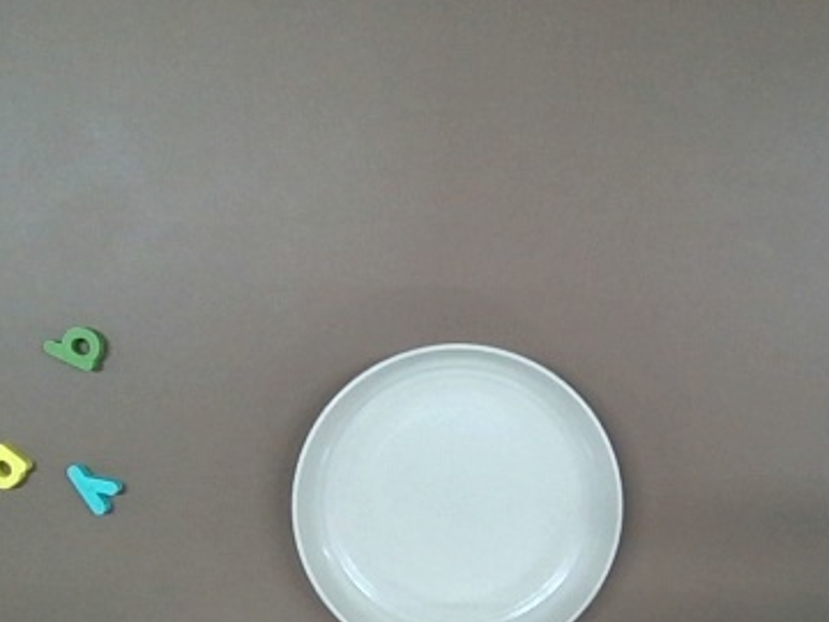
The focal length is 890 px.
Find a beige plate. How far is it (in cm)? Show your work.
Pixel: (454, 507)
Edges: (291, 506), (622, 506)
Size in pixels = 622 - 291 = 331 px
Real size ≈ 19.9 cm
Depth = focal length * real size / size in pixels = 890 * 19.9 / 331 = 53.5 cm
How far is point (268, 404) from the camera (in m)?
0.553
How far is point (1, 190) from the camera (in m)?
0.538
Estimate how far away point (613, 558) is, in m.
0.562
